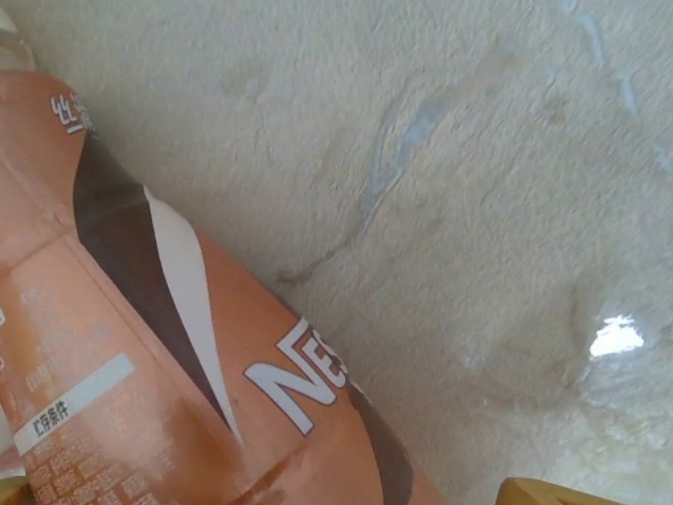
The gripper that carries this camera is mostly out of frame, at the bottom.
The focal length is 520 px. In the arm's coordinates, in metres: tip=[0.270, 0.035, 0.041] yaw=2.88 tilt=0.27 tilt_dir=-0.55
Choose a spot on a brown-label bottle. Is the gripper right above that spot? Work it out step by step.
Brown-label bottle: pixel (176, 397)
Spot straight below the gripper: (305, 407)
Gap right in the image ~ -0.008 m
Gap up in the image ~ 0.031 m
Image right, in the arm's axes = (cos(yaw), sin(yaw)) = (cos(2.88), sin(2.88)) = (-0.966, 0.259)
Image up, in the arm's axes = (-sin(yaw), cos(yaw)) = (-0.259, -0.966)
Move = gap right * image right + gap up * image up = -0.008 * (-0.966, 0.259) + 0.031 * (-0.259, -0.966) = (0.000, -0.032) m
Goal = tip + move = (0.270, 0.035) + (0.000, -0.032) = (0.270, 0.003) m
Length of the move = sqrt(0.000**2 + (-0.032)**2) = 0.032 m
Lined up (within 0.02 m)? 0.032 >= 0.02, so no
